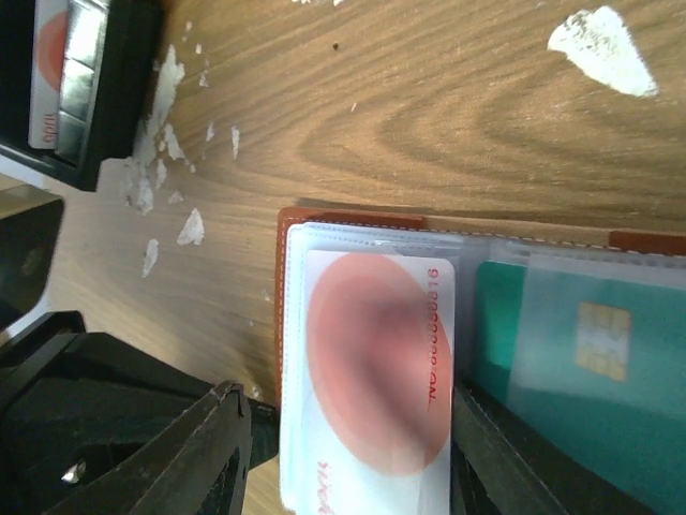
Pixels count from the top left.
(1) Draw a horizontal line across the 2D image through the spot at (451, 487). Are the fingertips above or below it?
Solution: above
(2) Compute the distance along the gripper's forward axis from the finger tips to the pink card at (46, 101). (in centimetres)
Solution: 16.9 cm
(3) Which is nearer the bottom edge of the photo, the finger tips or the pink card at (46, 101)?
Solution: the finger tips
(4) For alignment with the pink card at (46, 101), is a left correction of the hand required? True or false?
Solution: true
